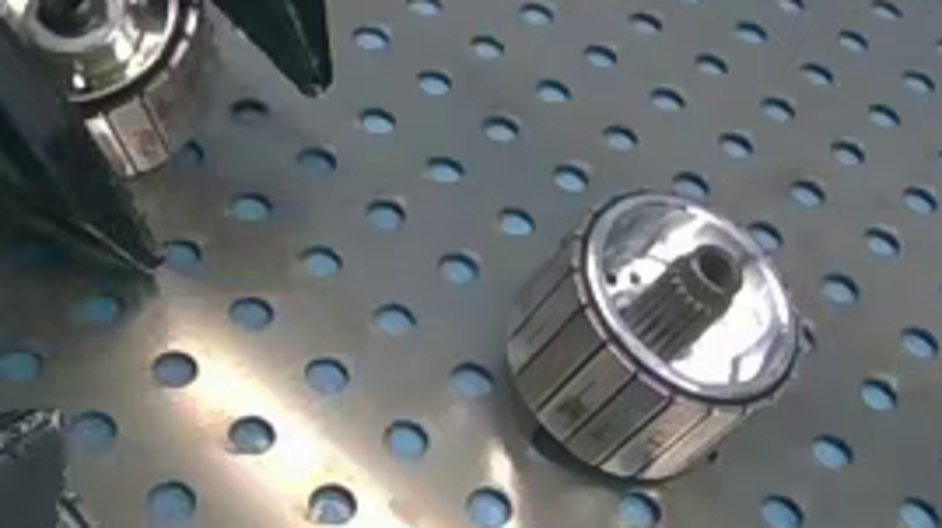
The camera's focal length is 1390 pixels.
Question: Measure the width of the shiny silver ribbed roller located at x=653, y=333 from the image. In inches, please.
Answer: I'd estimate 1.8 in.

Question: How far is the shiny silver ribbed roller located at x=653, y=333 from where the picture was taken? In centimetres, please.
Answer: Roughly 22.1 cm from the viewpoint.

